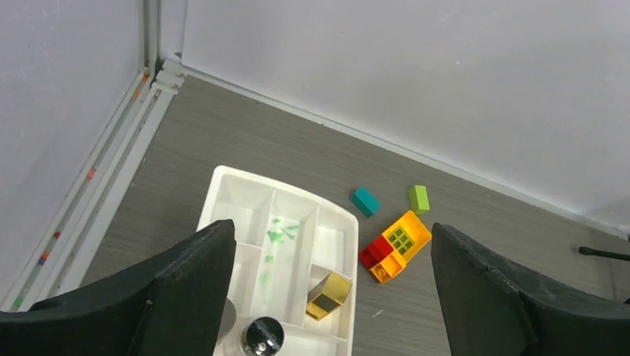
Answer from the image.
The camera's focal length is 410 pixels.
what depth is the spot at (x=207, y=302) at
In cm, please. Answer: From where the picture was taken, the spot at (x=207, y=302) is about 11.7 cm away.
Tell me which of the spot at (x=470, y=179) and the spot at (x=234, y=288) sits nearer to the lens. Answer: The spot at (x=470, y=179) and the spot at (x=234, y=288) differ in depth, and the closer of them is the spot at (x=234, y=288).
Straight-line distance, the spot at (x=453, y=285) to the spot at (x=234, y=288) in cm? Answer: Measured in 3D, the distance from the spot at (x=453, y=285) to the spot at (x=234, y=288) is 32.2 cm.
Between the spot at (x=470, y=179) and the spot at (x=191, y=104), what's the distance in cm? Answer: Between the spot at (x=470, y=179) and the spot at (x=191, y=104), the distance is 59.3 cm.
From the camera, how far is the spot at (x=527, y=301) in cm? Answer: Seen from the camera, the spot at (x=527, y=301) lies at a depth of 7.1 cm.
I'd like the distance from the camera to the spot at (x=191, y=104). In cm, please. Answer: The spot at (x=191, y=104) appears at a camera distance of 73.3 cm.
Distance of the spot at (x=453, y=285) from the lens in cm? Answer: The scene depth at the spot at (x=453, y=285) is 11.4 cm.
